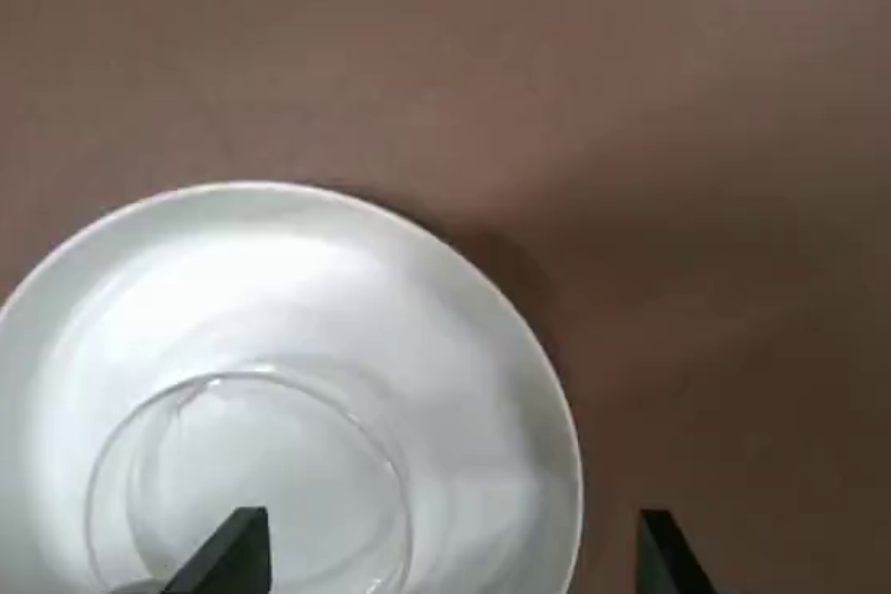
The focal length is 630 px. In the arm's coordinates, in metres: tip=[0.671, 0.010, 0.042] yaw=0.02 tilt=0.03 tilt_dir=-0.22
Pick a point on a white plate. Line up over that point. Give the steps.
White plate: at (202, 278)
Going straight down, the gripper lands at: (462, 464)
Gap right in the image ≈ -0.075 m
Gap up in the image ≈ 0.059 m
Image right, in the arm's axes = (cos(yaw), sin(yaw)) = (cos(0.02), sin(0.02)) = (1.000, 0.020)
Image up, in the arm's axes = (-sin(yaw), cos(yaw)) = (-0.020, 1.000)
Move = gap right · image right + gap up · image up = -0.075 · (1.000, 0.020) + 0.059 · (-0.020, 1.000) = (-0.076, 0.057) m
New position = tip + move = (0.671, 0.010) + (-0.076, 0.057) = (0.595, 0.067) m
Length of the move = √((-0.076)² + 0.057²) = 0.095 m
Lined up before the move (within 0.02 m)? 0.095 ≥ 0.02, so no
